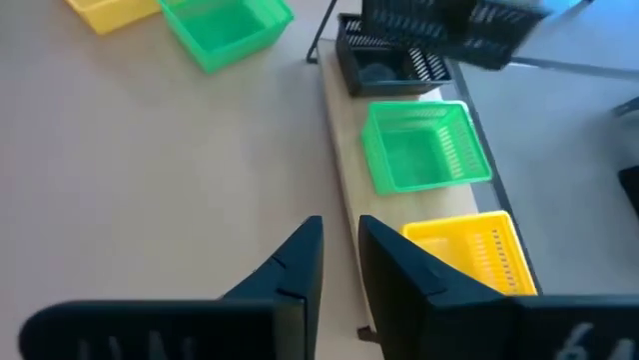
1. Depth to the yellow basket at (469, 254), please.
About 41.4 cm
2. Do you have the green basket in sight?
Yes
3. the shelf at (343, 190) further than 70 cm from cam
No
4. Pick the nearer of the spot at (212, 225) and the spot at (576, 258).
The spot at (212, 225)
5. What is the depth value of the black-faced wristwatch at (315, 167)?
Not in this picture
